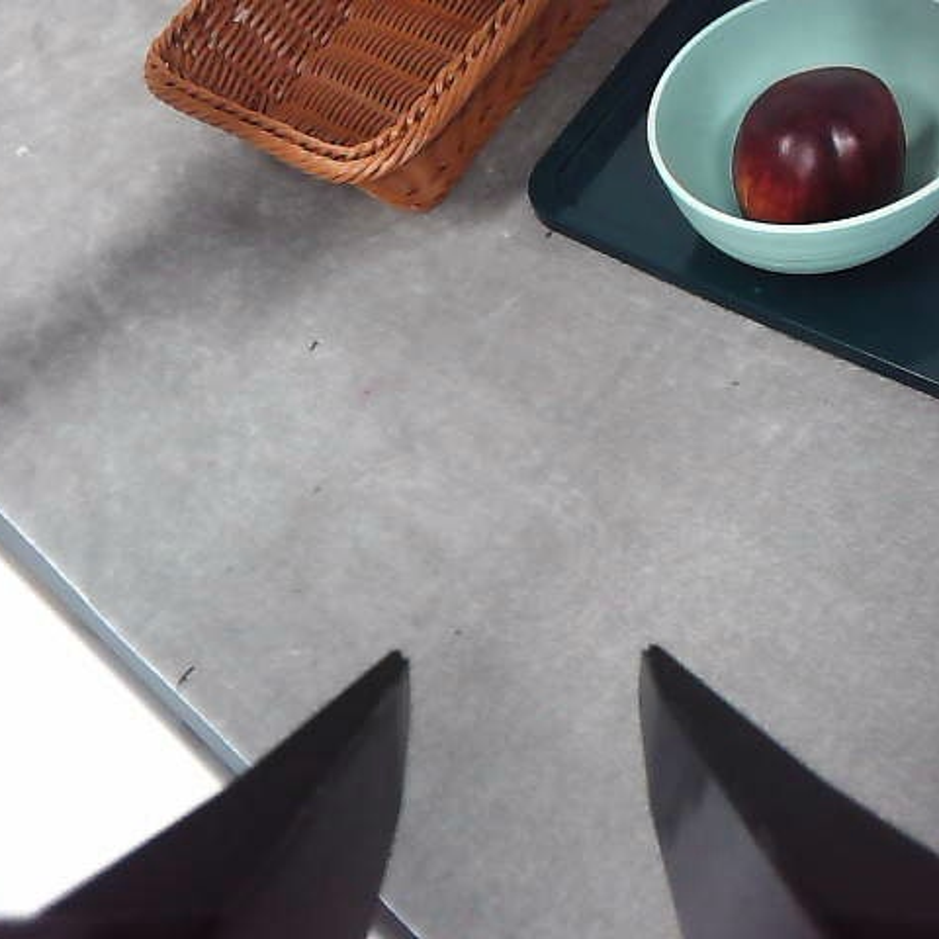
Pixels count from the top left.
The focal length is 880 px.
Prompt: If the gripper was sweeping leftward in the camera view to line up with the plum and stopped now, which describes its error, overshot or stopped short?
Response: overshot

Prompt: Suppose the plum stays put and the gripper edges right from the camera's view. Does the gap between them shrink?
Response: yes

